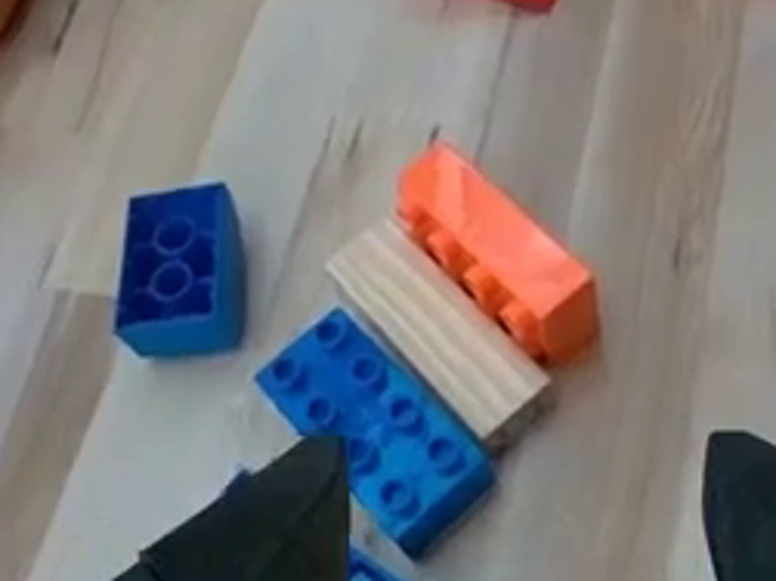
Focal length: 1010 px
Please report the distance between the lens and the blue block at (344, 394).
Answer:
About 28 cm from the camera.
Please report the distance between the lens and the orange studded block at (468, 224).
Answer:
About 28 cm from the camera.
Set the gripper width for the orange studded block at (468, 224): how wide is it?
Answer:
Probably around 3 cm.
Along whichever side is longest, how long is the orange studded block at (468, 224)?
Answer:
Maybe 7 cm.
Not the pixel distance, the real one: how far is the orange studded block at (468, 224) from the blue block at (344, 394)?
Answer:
It's about 6 cm.
